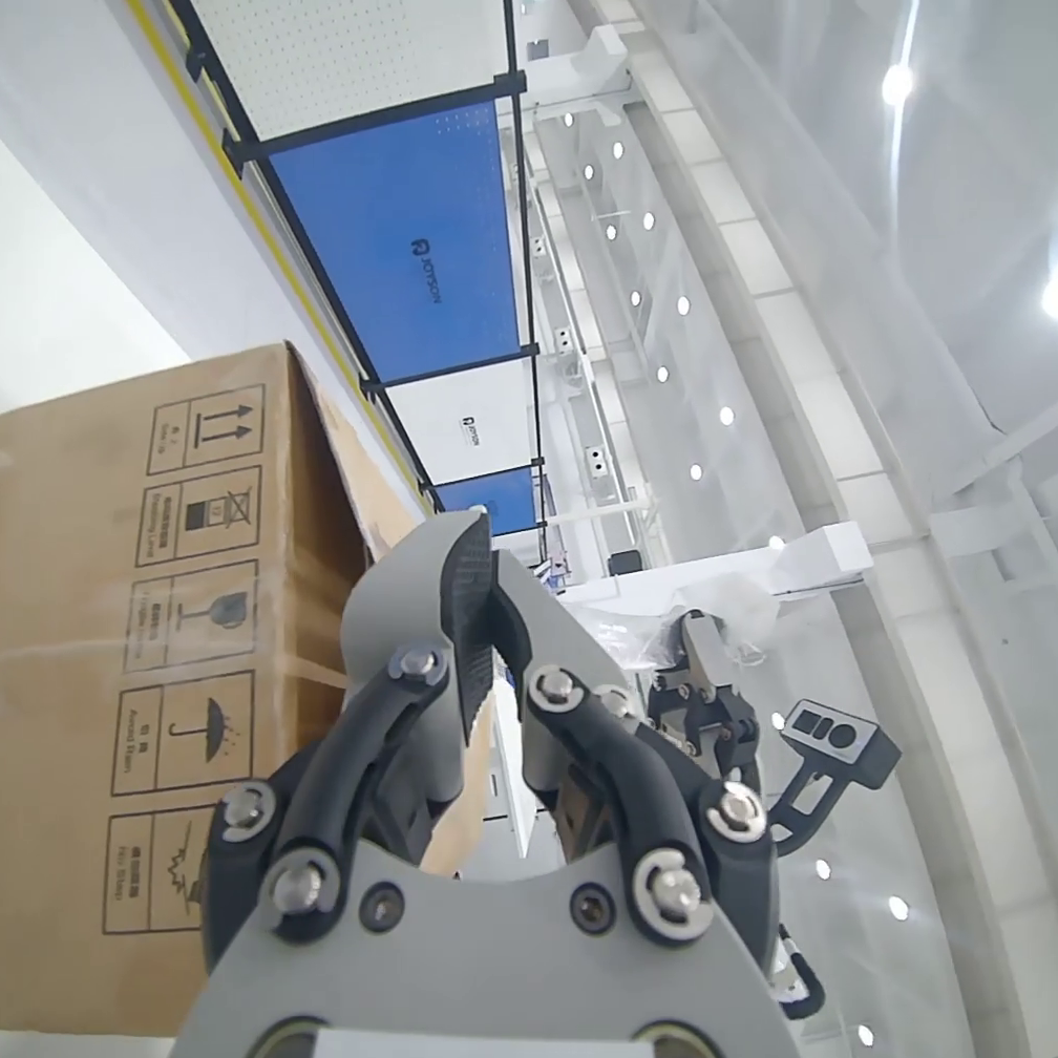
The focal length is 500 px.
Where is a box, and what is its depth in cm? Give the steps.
Pixel: (147, 559)
Opposite edges: (42, 1030), (222, 358)
Apparent span = sqrt((222 - 42)^2 + (1030 - 358)^2) = 696 px
Actual span ≈ 23.0 cm
Distance from the camera = focal length * actual span / apparent span = 500 * 23.0 / 696 = 16.5 cm
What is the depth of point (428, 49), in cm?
166.2
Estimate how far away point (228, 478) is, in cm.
18.2
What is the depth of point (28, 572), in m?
0.181
